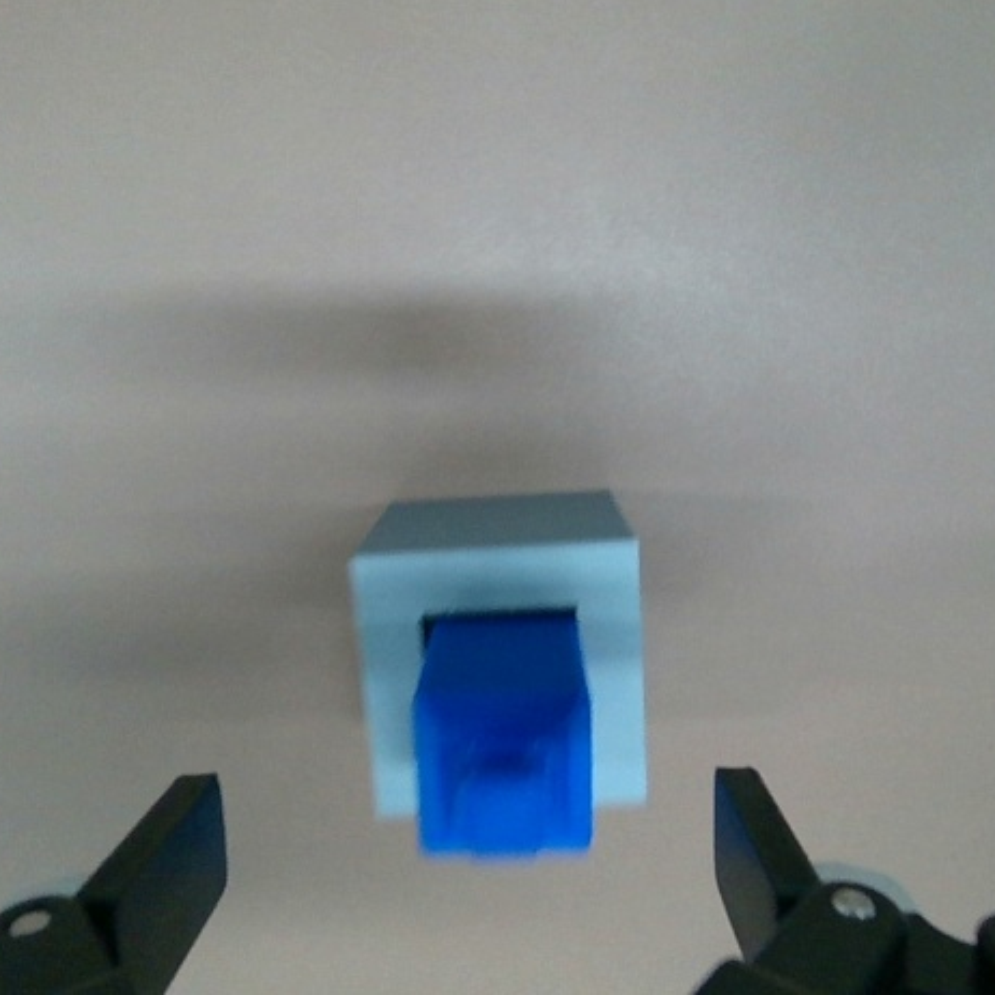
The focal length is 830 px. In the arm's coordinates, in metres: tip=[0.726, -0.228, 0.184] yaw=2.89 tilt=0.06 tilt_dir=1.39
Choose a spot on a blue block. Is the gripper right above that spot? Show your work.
Blue block: pixel (502, 703)
Where the gripper would land: (498, 583)
Error right in the picture: about 0.003 m
Error up in the picture: about -0.015 m
Picture right, in the arm's axes = (cos(yaw), sin(yaw)) = (cos(2.89), sin(2.89)) = (-0.969, 0.249)
Picture up, in the arm's axes = (-sin(yaw), cos(yaw)) = (-0.249, -0.969)
Move = error right * picture right + error up * picture up = 0.003 * (-0.969, 0.249) + (-0.015) * (-0.249, -0.969) = (0.001, 0.015) m
Target = tip + move = (0.726, -0.228) + (0.001, 0.015) = (0.727, -0.213) m
Length of the move = sqrt(0.001^2 + 0.015^2) = 0.015 m
Lined up (within 0.02 m)? 0.015 < 0.02, so yes
